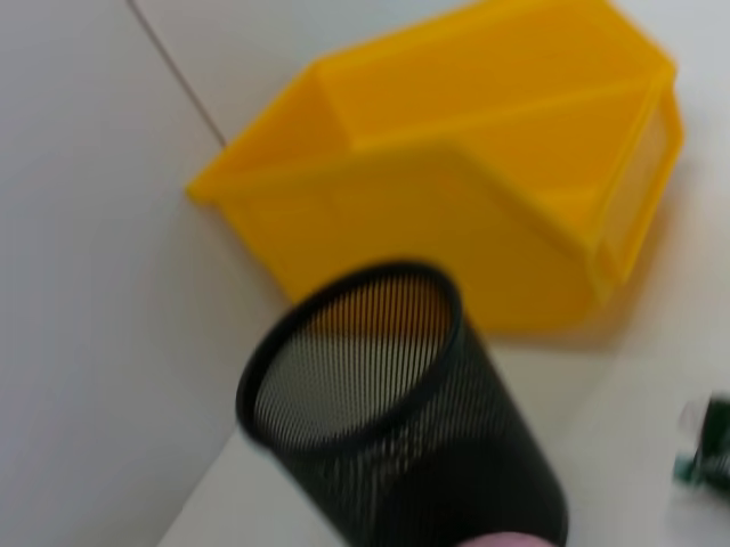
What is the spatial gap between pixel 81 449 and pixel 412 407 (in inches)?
8.10

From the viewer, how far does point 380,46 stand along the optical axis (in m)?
0.406

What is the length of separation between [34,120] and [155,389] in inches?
5.64

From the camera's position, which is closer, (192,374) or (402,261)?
(402,261)

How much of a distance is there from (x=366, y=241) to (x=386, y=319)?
8.6 cm

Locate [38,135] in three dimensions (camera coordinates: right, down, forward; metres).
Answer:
(-0.148, -0.066, 0.325)

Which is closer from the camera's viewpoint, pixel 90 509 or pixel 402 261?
pixel 402 261

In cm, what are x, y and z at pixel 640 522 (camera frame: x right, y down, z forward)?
(9.6, 8.4, 23.9)

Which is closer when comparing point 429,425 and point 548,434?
point 429,425

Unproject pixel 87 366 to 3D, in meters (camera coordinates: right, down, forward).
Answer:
(-0.129, 0.043, 0.335)

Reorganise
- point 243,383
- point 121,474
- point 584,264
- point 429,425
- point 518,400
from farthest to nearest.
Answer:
1. point 121,474
2. point 518,400
3. point 584,264
4. point 243,383
5. point 429,425

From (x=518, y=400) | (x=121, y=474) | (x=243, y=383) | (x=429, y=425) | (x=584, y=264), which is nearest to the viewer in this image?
(x=429, y=425)

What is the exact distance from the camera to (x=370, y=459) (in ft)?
0.642

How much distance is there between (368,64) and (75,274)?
0.680 feet

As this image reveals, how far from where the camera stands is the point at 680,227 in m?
0.341

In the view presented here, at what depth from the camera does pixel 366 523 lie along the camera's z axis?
214 millimetres

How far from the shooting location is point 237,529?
13.14 inches

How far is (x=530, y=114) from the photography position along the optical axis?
1.246ft

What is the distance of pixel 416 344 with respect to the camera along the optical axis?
253 mm

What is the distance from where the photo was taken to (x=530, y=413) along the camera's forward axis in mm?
299

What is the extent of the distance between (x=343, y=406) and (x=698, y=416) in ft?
0.429

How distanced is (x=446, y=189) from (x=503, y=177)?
25mm

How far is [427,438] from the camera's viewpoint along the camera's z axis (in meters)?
0.198
